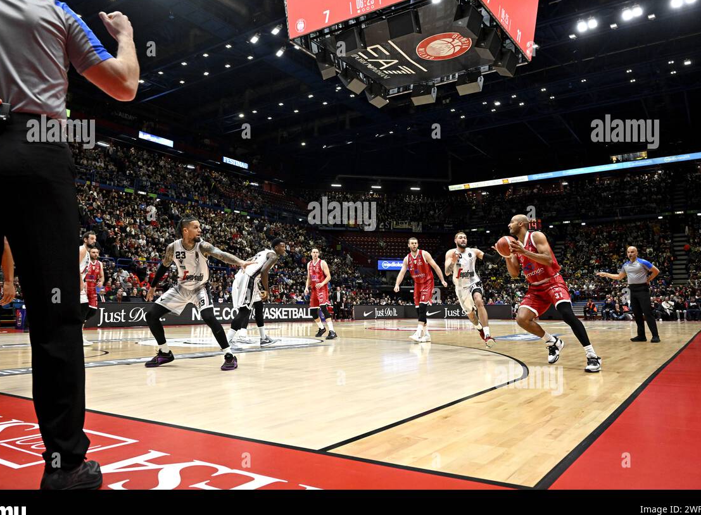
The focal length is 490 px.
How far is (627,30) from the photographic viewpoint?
19.1 meters

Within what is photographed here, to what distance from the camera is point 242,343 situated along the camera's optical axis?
9305 millimetres

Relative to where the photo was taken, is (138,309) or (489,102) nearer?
(138,309)

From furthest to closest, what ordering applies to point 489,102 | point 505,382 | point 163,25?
point 489,102 > point 163,25 > point 505,382

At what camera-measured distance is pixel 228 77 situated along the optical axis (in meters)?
23.1

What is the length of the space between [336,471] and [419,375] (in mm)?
3345

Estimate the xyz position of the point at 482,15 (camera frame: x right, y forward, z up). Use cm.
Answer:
(222, 813, 407)

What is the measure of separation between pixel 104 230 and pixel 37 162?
1873 cm

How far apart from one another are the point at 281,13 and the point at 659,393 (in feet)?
52.3

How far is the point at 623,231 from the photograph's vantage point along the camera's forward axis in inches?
1303

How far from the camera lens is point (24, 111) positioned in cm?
165

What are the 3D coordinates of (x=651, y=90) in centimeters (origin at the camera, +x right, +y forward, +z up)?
(1394, 2266, 773)

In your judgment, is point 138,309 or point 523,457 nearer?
point 523,457

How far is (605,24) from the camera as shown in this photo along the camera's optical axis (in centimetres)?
1752

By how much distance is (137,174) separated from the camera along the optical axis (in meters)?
24.1

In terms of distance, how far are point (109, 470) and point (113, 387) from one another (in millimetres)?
2638

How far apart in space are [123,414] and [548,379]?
392cm

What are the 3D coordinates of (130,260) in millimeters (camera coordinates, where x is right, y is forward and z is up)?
(-8191, 18087, -101)

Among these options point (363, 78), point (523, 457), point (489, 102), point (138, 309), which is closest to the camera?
point (523, 457)

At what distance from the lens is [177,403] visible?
12.3 feet

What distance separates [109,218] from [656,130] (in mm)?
30874

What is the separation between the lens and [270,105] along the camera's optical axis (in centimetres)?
2425
